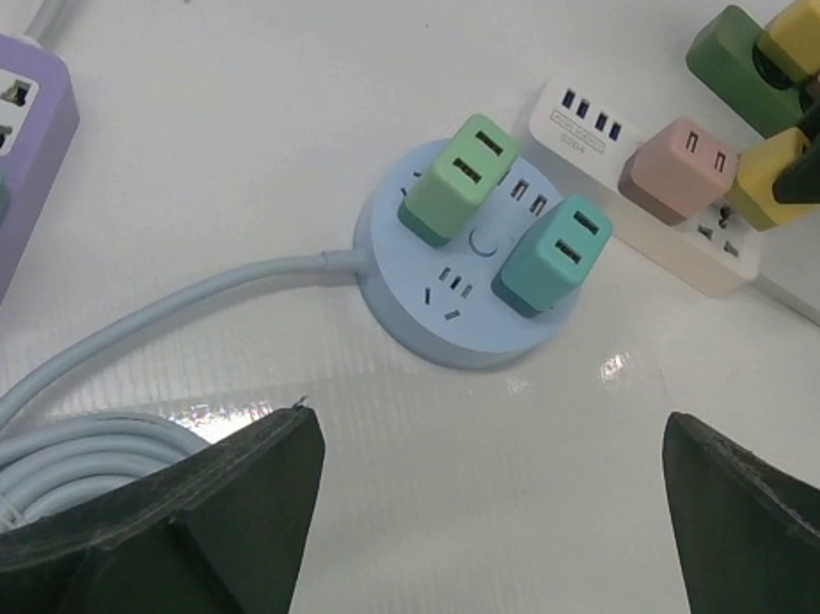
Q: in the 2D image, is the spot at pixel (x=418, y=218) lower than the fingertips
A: no
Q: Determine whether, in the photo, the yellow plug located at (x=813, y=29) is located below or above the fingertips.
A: above
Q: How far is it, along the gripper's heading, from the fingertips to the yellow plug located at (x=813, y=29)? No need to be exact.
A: 0.34 meters
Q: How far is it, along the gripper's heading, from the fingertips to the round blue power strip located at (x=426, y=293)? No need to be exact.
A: 0.13 meters
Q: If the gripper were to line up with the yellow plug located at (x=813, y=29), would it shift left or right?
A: right
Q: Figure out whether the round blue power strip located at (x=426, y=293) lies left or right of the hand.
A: left
